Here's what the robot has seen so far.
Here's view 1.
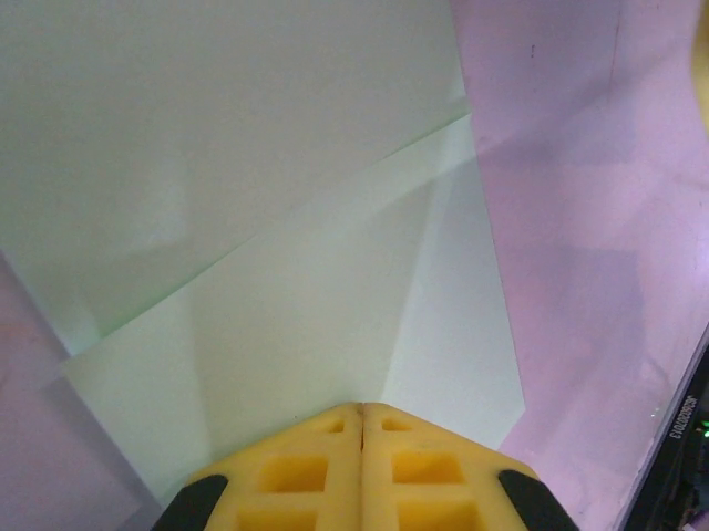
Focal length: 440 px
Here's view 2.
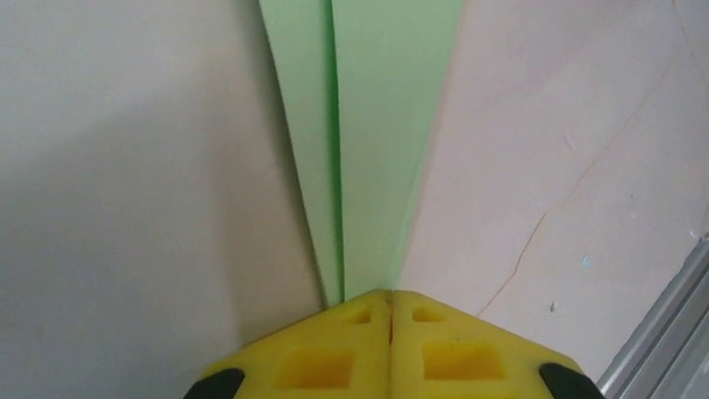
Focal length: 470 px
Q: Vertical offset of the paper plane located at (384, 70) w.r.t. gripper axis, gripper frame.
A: Up 1.9 inches.
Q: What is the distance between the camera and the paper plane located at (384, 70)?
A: 3.3 inches.
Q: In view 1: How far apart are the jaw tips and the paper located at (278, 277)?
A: 1.5 inches.
